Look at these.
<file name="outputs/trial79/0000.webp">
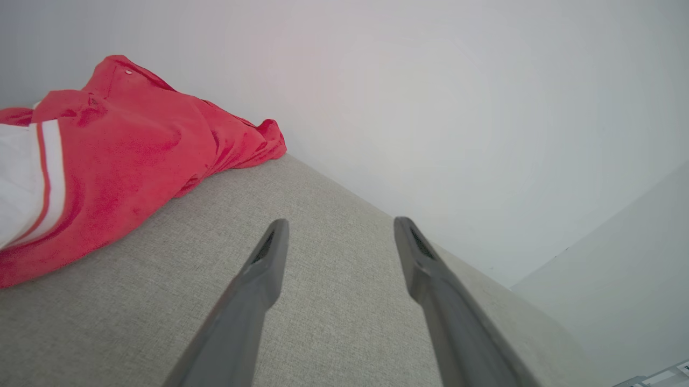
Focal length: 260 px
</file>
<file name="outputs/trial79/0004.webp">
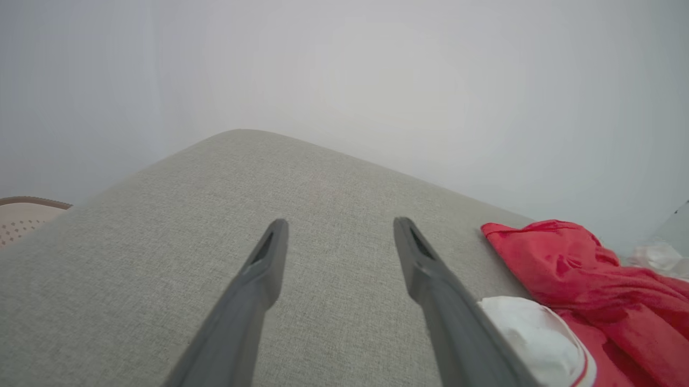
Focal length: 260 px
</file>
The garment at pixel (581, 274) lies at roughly 24.0 cm from the camera.
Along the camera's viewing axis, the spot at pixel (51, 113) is 52.2 cm out.
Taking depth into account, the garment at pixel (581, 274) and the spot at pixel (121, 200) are 46.5 cm apart.
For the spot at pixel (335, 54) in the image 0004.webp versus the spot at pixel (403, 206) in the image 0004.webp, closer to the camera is the spot at pixel (403, 206) in the image 0004.webp.
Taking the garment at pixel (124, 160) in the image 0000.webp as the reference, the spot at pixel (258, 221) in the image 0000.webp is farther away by 7.6 cm.
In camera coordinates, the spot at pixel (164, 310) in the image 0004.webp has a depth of 19.5 cm.
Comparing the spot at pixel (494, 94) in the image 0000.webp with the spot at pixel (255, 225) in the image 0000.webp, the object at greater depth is the spot at pixel (494, 94) in the image 0000.webp.
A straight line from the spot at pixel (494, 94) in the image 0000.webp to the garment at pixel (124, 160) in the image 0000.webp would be 60.3 cm long.
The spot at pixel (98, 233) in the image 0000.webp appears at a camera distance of 17.2 cm.
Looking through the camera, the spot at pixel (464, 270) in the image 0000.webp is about 47.0 cm away.
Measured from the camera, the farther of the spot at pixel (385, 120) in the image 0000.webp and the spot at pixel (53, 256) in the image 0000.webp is the spot at pixel (385, 120) in the image 0000.webp.
